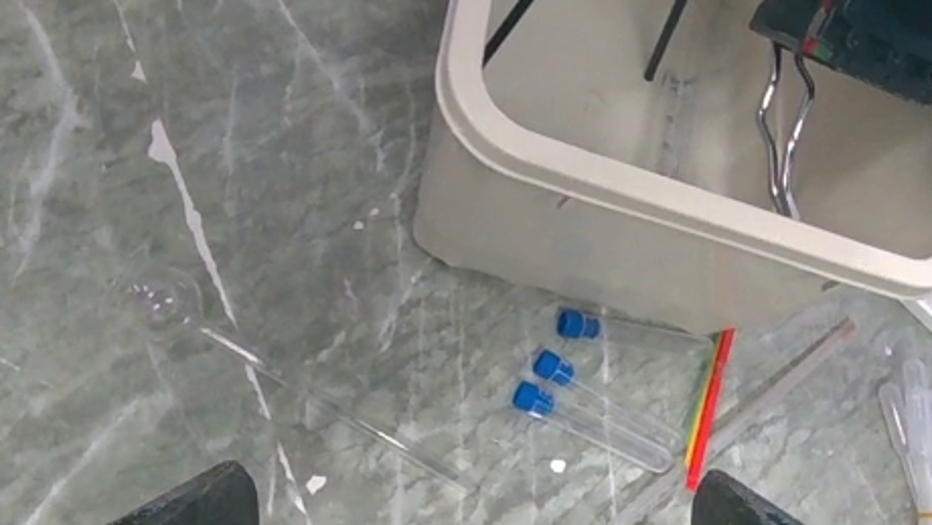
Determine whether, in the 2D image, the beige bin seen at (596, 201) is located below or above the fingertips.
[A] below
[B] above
B
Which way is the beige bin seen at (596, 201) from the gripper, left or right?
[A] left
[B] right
B
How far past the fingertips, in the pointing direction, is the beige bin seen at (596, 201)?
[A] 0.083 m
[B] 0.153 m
B
